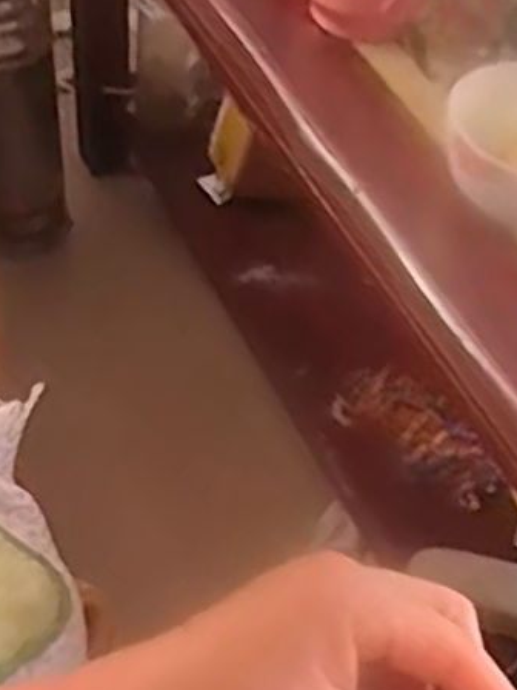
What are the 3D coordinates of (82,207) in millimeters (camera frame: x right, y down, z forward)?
(-242, -186, 1472)

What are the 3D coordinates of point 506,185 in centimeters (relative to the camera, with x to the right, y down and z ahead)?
(15.9, -10.1, 68.9)

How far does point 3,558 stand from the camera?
644 millimetres

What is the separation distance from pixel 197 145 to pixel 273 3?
0.376 metres

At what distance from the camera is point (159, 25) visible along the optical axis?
4.154ft

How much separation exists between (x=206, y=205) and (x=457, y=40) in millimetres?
453

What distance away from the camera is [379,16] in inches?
33.36

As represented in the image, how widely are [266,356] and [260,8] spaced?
1.302 ft

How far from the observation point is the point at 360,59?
2.802 feet

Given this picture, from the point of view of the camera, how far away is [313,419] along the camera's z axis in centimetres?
113.9

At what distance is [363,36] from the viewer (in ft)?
2.983

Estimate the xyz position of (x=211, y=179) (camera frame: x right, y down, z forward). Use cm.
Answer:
(-5.5, -19.0, 124.9)

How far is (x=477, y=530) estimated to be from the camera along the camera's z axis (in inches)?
39.71

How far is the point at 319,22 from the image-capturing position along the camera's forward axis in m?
0.897

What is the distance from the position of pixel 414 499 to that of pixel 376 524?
2.00 inches

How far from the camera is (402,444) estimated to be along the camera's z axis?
1.068 m
